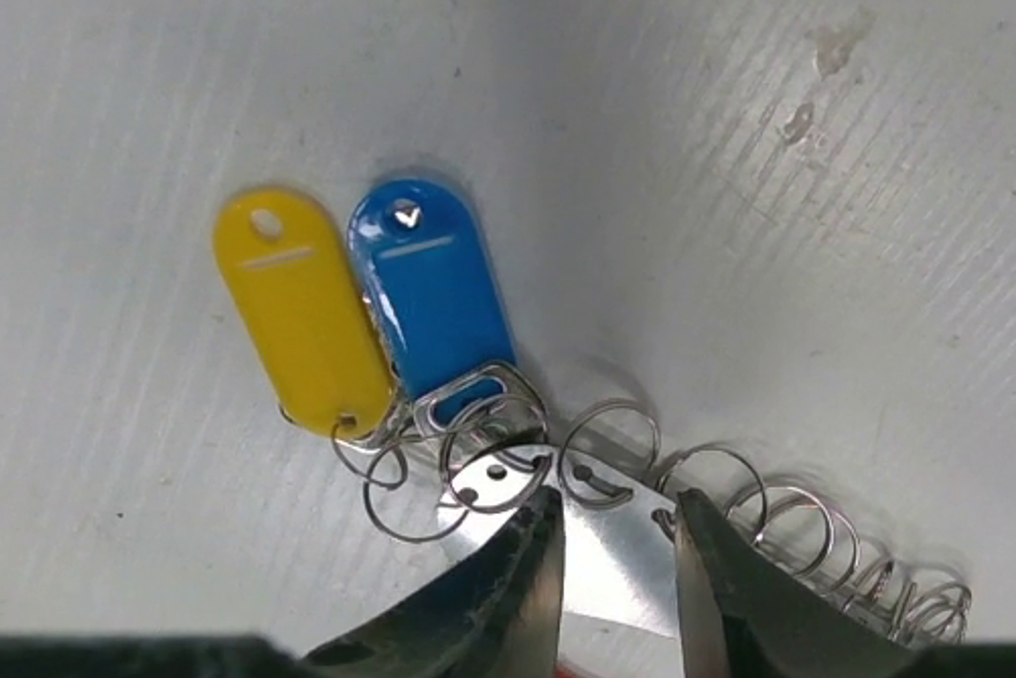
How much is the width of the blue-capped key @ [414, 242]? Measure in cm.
2.2 cm
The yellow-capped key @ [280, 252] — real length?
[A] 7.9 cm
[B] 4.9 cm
B
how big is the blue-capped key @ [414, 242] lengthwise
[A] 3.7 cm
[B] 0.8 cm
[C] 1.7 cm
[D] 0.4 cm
A
